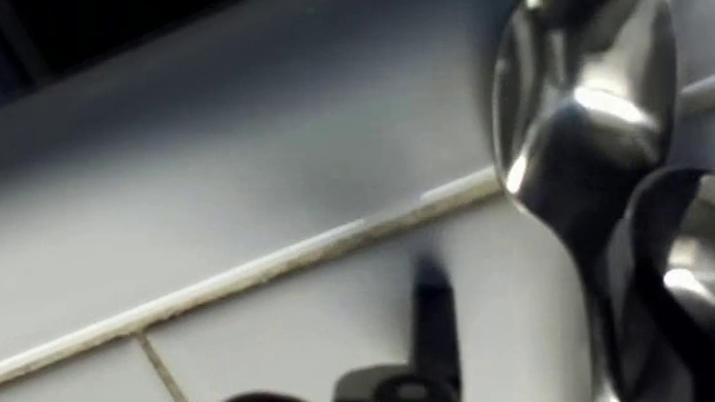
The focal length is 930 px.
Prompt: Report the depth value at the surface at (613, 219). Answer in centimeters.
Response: Roughly 15.0 centimeters.

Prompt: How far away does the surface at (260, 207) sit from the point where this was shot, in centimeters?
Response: Close to 15.8 centimeters.

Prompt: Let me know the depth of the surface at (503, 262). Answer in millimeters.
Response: That's 165 millimeters.

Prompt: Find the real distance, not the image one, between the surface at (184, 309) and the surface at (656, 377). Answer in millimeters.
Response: I'd say 83 millimeters.

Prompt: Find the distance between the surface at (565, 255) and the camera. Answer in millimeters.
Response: Depth: 165 millimeters.

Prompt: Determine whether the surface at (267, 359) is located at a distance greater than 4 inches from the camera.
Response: Yes.

